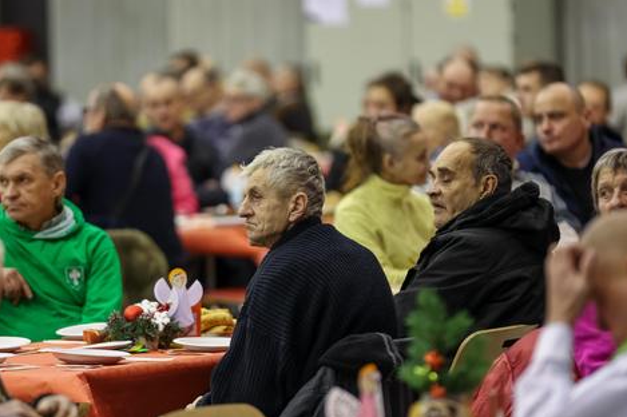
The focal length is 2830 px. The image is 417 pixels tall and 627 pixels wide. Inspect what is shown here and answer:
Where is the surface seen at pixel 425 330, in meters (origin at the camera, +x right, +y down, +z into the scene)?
(0.24, 0.26, 6.01)

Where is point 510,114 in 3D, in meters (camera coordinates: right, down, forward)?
(0.87, -0.42, 12.57)

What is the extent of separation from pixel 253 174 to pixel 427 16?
15372 mm

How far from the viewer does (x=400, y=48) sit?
2394 cm

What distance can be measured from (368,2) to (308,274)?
16.2 metres

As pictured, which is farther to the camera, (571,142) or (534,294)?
(571,142)

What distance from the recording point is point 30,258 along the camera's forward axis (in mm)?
9991

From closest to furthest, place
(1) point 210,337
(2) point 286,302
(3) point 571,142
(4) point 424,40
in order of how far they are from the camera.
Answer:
1. (2) point 286,302
2. (1) point 210,337
3. (3) point 571,142
4. (4) point 424,40

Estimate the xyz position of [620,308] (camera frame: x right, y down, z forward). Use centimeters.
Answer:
(57, 19, 528)

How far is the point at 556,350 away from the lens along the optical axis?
5235 millimetres

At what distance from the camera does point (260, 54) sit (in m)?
26.2

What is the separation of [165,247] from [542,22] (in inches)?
412

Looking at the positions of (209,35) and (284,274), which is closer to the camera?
(284,274)

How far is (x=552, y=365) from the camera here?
5.21m

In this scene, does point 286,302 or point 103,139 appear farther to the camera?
point 103,139

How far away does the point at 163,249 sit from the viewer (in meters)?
14.1

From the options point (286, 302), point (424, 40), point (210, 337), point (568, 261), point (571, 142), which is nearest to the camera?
point (568, 261)

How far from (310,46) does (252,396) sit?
1682 cm

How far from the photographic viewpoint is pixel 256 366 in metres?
7.81

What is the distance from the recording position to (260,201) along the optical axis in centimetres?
837

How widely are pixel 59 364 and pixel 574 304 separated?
3576 mm

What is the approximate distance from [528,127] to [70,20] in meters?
11.3

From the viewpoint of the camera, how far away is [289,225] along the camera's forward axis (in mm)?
8276
